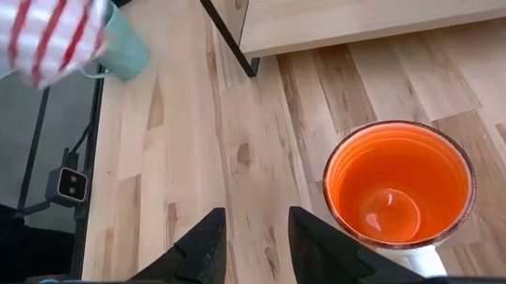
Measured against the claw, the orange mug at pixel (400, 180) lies right.
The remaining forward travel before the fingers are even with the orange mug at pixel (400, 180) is 5 in.
